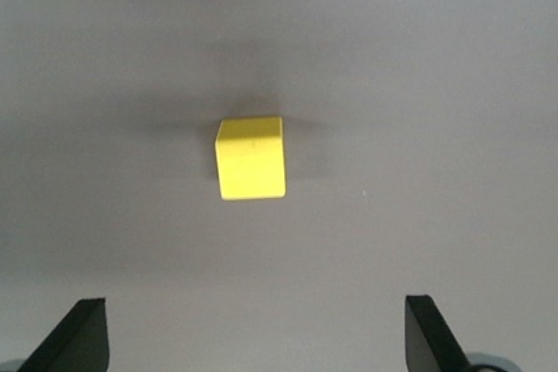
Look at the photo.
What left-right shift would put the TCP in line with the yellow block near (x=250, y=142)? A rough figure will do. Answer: To line the gripper up with the yellow block near (x=250, y=142), it needs to move 16 mm left.
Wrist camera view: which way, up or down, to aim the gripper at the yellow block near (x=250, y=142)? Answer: To point straight at the yellow block near (x=250, y=142), the robot's hand shifts in its camera picture up.
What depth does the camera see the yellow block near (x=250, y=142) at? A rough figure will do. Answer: The yellow block near (x=250, y=142) lies at roughly 377 mm from the camera.
